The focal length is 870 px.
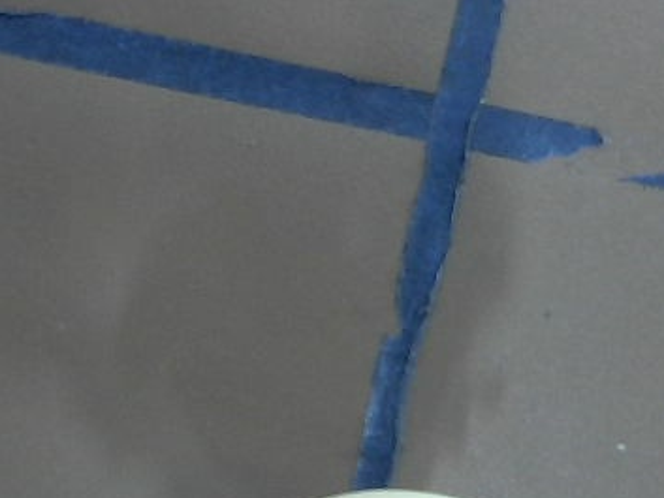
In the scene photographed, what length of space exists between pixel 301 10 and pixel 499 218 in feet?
0.198

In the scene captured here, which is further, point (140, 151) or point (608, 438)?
point (608, 438)

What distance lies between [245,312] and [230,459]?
33mm

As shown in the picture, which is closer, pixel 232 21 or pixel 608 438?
pixel 232 21

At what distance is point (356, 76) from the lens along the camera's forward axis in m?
0.177

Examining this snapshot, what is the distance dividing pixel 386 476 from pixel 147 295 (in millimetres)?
65

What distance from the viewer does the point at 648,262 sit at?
191 mm

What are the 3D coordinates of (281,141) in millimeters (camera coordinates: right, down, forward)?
(-10, -22, 179)

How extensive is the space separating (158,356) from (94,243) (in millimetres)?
27

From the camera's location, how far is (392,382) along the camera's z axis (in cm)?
19.1

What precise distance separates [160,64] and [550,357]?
10.4cm

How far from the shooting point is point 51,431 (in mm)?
189

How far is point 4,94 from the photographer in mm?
173

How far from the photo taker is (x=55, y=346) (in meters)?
0.185

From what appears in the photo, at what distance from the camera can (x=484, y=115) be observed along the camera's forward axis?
0.594 ft

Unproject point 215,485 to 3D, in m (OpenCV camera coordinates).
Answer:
(-0.025, 0.051, 0.194)

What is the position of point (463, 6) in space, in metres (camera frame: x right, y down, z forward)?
(0.027, -0.050, 0.176)

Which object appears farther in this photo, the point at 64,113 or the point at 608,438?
the point at 608,438

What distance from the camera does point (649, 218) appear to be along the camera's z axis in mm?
189

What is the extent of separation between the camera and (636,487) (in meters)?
0.201

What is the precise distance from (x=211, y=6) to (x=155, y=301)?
6.2cm
